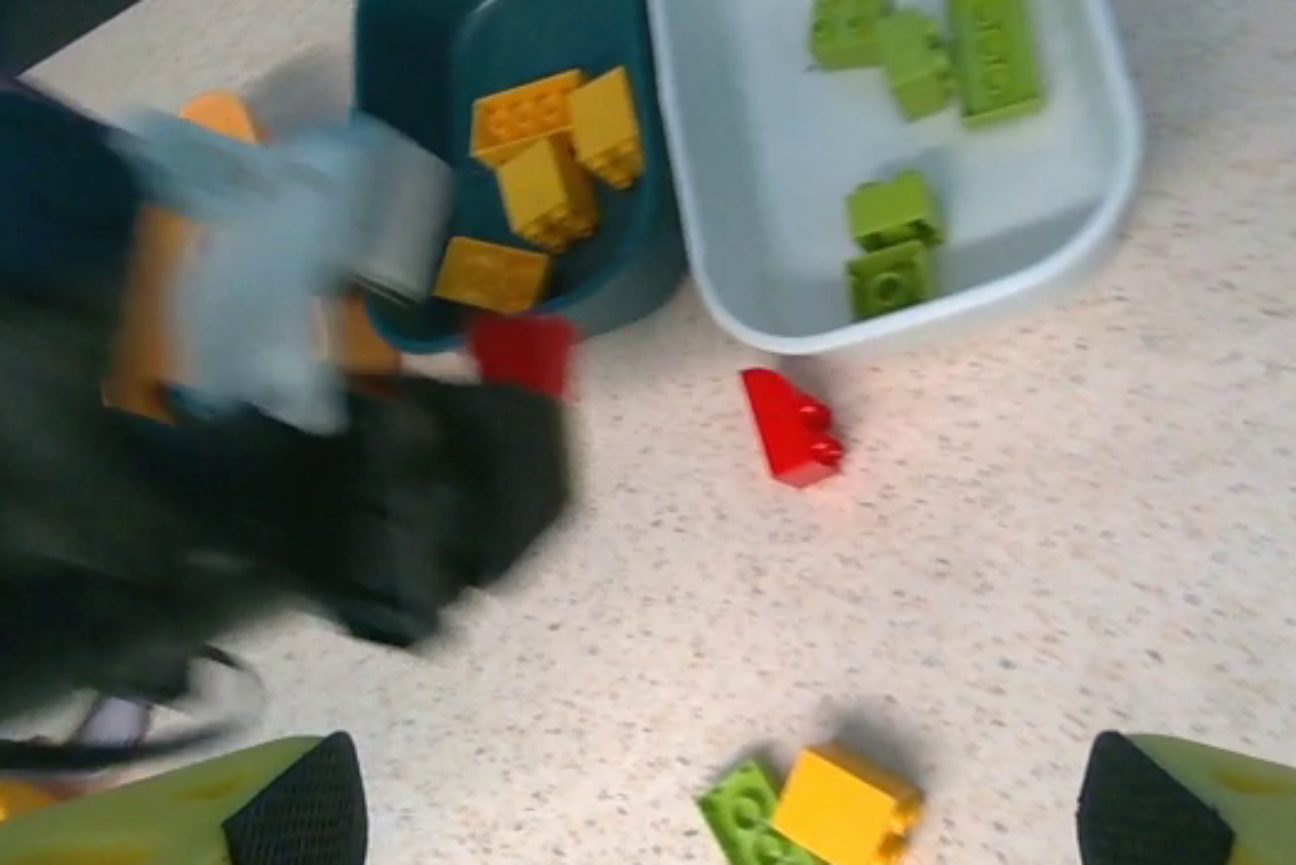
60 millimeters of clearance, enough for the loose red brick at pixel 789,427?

yes

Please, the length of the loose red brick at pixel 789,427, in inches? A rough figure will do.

It measures roughly 2 inches.

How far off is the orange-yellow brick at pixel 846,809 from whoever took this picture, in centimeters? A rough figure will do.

Somewhere near 34 centimeters.

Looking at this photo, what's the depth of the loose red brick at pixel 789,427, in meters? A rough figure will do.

It's about 0.38 meters away.

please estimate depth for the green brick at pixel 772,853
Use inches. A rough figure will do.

Looks like 15 inches.

